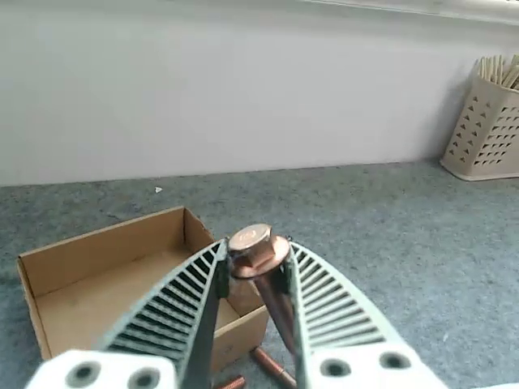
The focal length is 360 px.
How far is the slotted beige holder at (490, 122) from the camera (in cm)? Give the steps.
Real span ≈ 16.0 cm
Opposite edges: (475, 180), (507, 89)
Span in pixels = √((507 − 475)² + (180 − 89)²) = 96 px
Depth = focal length × real span / span in pixels = 360 × 16.0 / 96 = 60.0 cm
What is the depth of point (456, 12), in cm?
52.0
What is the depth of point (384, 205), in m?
0.53
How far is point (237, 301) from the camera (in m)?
0.34
